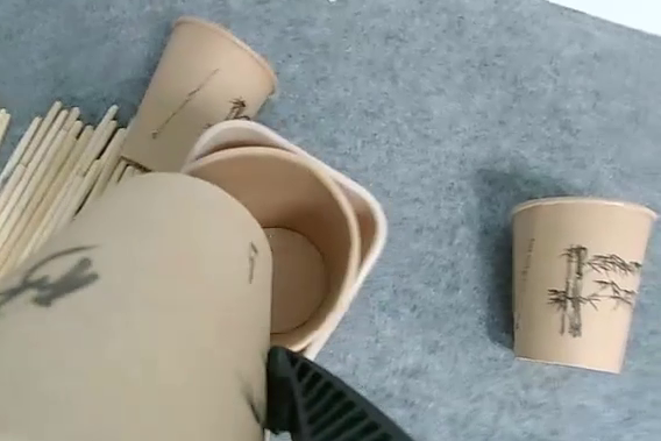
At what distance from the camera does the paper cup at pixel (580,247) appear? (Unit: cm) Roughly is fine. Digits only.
28

